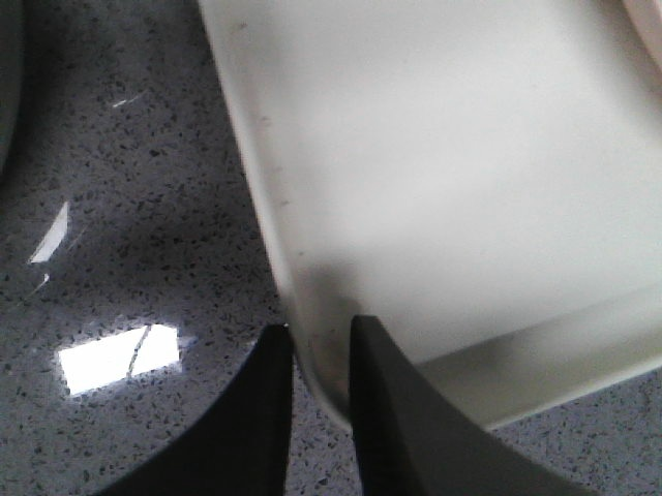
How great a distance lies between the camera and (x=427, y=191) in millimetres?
131

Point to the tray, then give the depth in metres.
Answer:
(434,156), 0.132 metres

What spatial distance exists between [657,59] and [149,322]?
0.187 m

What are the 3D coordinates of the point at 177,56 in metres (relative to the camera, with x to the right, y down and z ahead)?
(-0.051, -0.063, 0.188)

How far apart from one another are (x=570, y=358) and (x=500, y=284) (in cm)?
2.5

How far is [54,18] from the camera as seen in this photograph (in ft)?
0.591

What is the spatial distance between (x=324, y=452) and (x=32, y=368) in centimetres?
11.4

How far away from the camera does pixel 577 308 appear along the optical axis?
0.450 feet

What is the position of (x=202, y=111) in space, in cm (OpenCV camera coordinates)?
(-4.3, -4.4, 19.0)

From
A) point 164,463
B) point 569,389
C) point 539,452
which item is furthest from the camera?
point 539,452

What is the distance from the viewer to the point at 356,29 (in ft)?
0.438

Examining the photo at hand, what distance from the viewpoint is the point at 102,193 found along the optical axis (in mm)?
186

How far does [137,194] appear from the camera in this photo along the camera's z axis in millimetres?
188

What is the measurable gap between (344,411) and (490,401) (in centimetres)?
3.7

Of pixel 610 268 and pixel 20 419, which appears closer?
pixel 610 268

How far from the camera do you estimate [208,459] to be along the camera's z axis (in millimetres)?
66

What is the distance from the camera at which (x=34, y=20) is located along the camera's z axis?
17.9cm

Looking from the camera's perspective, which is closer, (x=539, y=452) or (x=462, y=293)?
(x=462, y=293)
